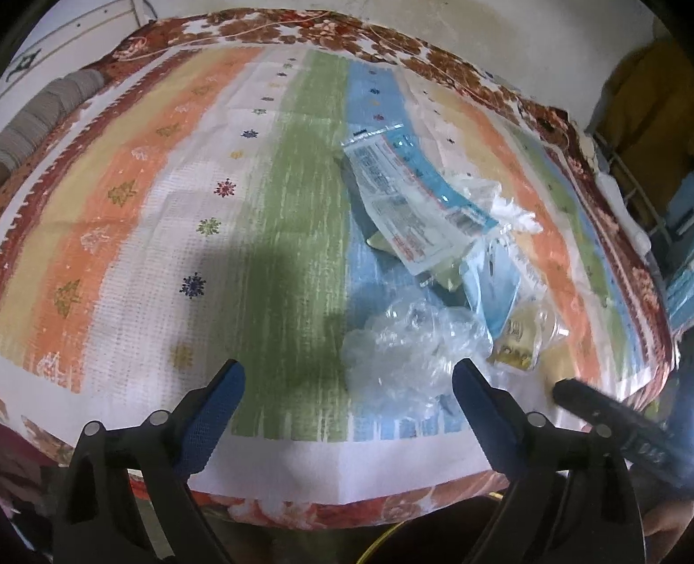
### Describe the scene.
A table is covered with a colourful striped cloth decorated with small snowflake-like shapes, over a brown floral cloth. A printed blue and white packet, crumpled clear plastic and other wrappers lie in a pile on the right side. Black gripper jaws reach in from the bottom, and part of a hand shows at the lower right.

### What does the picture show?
A gripper is held over a table with a striped cloth, where a printed packet and crumpled plastic wrapping are piled up.

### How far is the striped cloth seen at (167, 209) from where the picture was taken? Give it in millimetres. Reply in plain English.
The camera sees the striped cloth seen at (167, 209) at a depth of 227 millimeters.

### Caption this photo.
Packaging on a striped tablecloth

